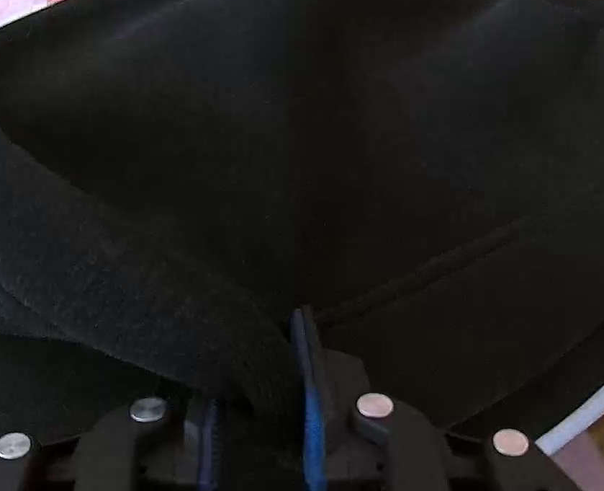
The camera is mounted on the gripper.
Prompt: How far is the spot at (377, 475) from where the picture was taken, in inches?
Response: The spot at (377, 475) sits about 2.6 in away.

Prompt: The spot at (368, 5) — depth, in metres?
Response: Roughly 0.185 m from the viewpoint.

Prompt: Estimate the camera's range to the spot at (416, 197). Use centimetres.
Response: 14.9 cm from the camera.

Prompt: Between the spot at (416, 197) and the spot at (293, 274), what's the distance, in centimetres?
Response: It comes to 5.1 cm.

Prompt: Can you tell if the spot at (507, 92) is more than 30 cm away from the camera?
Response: nope

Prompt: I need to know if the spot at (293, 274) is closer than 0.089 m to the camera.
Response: nope

